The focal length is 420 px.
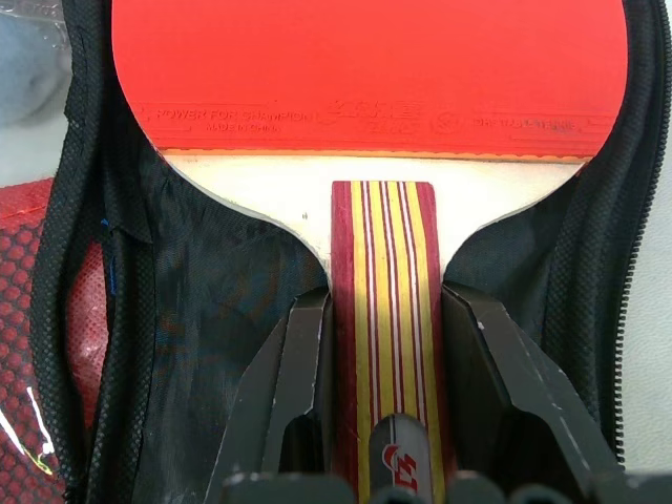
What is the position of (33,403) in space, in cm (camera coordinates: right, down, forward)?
(-7.3, 3.7, 10.1)

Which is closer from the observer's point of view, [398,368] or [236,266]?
[398,368]

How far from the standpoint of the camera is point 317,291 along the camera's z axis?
93mm

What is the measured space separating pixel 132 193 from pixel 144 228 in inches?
0.44

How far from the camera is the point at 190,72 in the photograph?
10.2 cm

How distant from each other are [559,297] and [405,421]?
0.058 m

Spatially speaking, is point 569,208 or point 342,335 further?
point 569,208

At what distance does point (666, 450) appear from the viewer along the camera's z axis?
0.321ft

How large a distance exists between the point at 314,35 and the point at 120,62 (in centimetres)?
4.9

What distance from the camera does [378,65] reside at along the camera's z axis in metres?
0.104

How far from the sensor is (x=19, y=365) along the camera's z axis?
0.104 m

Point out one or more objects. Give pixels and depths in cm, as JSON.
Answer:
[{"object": "table tennis paddle", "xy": [368, 74], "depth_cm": 10.4}]

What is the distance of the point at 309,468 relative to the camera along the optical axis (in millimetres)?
64

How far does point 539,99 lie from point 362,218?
5.8cm

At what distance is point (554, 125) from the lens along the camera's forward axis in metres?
0.106

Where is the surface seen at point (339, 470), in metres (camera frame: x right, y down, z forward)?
(0.002, 0.041, 0.078)

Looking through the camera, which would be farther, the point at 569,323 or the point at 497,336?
the point at 569,323

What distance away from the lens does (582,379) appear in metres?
0.099
